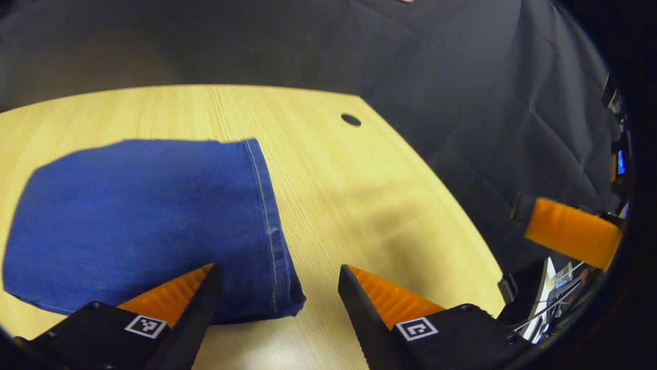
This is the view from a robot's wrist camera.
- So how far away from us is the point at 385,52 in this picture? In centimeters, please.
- The point at 385,52 sits about 53.8cm away.
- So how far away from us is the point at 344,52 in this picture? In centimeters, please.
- The point at 344,52 sits about 50.4cm away.
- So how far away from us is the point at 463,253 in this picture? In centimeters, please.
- The point at 463,253 sits about 37.7cm away.
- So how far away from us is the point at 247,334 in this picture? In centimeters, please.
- The point at 247,334 sits about 17.9cm away.
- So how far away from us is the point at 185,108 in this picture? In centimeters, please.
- The point at 185,108 sits about 37.6cm away.
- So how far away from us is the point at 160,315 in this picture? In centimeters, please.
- The point at 160,315 sits about 6.7cm away.
